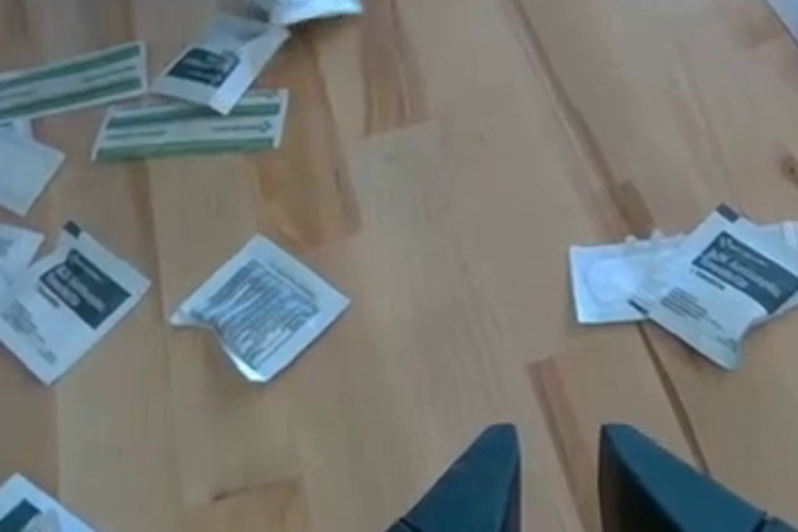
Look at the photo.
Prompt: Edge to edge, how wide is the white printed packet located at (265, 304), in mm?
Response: 44 millimetres

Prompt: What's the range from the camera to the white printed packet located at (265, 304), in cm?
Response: 29.3 centimetres

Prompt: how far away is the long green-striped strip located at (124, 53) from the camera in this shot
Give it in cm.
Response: 36.7 centimetres

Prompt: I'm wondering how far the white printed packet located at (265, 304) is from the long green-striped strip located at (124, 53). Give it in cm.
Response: 17.6 centimetres

